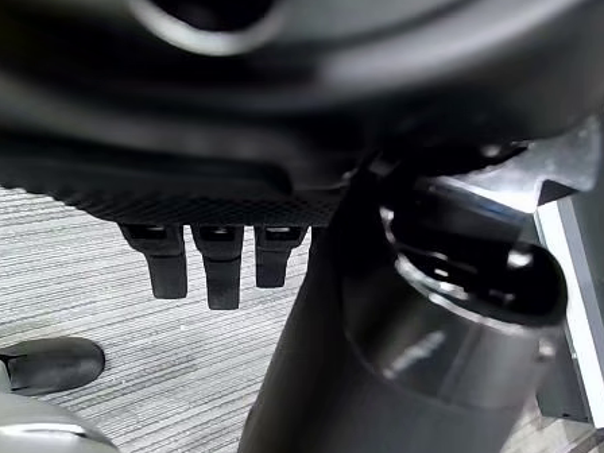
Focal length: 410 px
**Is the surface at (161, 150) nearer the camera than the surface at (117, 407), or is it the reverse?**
surface at (161, 150)

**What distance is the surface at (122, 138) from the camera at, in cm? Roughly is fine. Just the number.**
6

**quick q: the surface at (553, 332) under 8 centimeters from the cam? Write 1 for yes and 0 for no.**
1

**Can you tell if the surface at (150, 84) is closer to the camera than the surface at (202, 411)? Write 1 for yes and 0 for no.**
1

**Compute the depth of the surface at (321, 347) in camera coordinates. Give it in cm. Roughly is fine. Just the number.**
8

